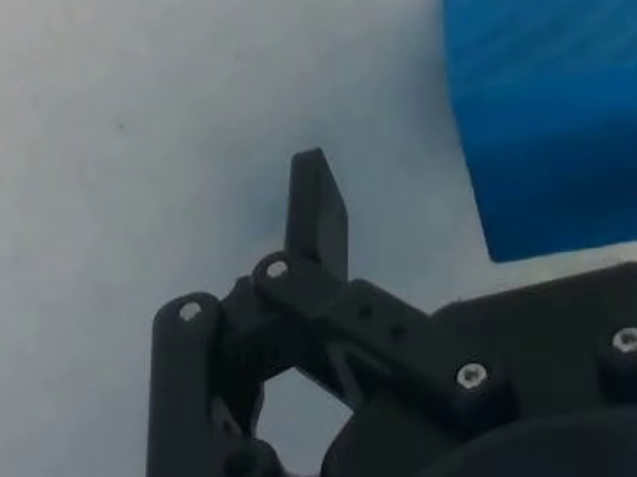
**Question:** Guess how far the surface at (545, 158) is from the lens. Answer in inches.
**Answer:** 9 inches.

**Question:** Looking at this photo, is the surface at (199, 231) or the surface at (508, 70) farther from where the picture was taken?
**Answer:** The surface at (199, 231).

**Question:** How far does the camera sit from the surface at (614, 31)? Answer in inches.
**Answer:** 9 inches.

**Question:** From this vantage point, how far off is the surface at (524, 279)? Answer in inches.
**Answer:** 13 inches.

**Question:** In this picture, how far from the camera is the surface at (128, 57)? Answer in inches.
**Answer:** 11 inches.

**Question:** How far does the camera sit from the surface at (43, 281)? Answer in inches.
**Answer:** 13 inches.

